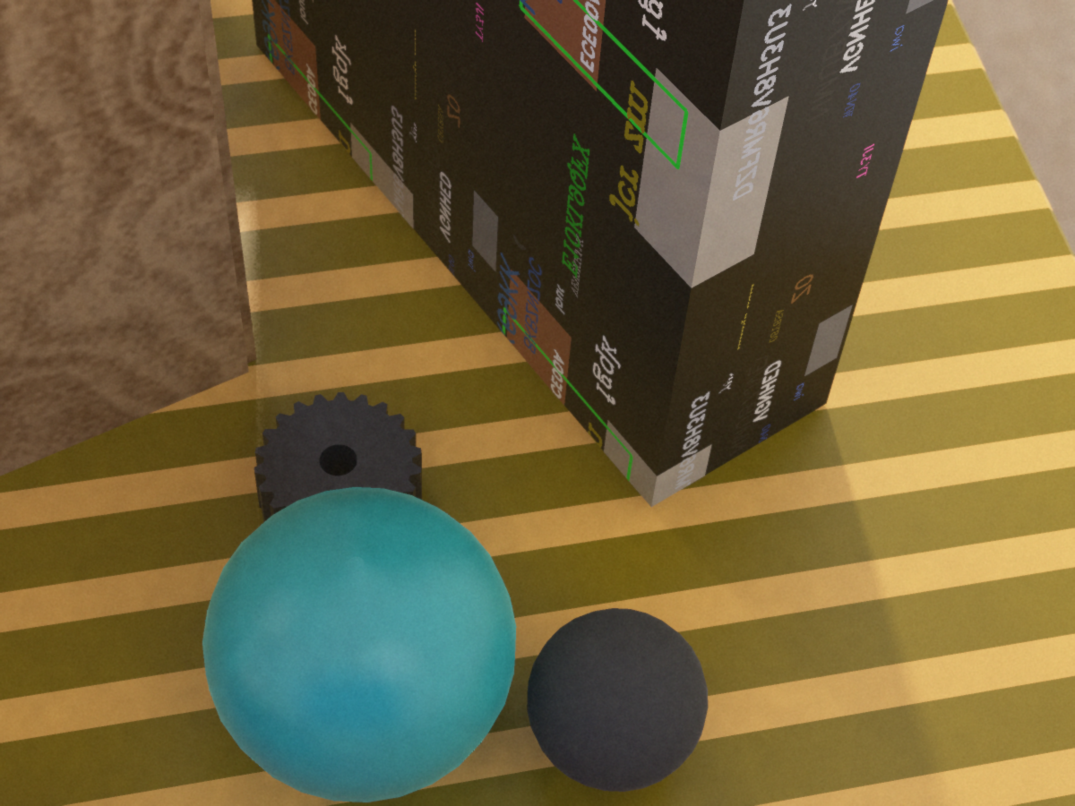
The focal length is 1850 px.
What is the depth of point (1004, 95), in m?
1.050
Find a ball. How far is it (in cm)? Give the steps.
Pixel: (617, 699)
Endpoints: (617, 608), (617, 791)
Span in pixels = 791 - 608 = 183 px
Real span ≈ 3.9 cm
Depth = focal length · real span / span in pixels = 1850 · 3.9 / 183 = 39.4 cm
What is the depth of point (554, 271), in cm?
44.1
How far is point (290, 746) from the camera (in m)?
0.370
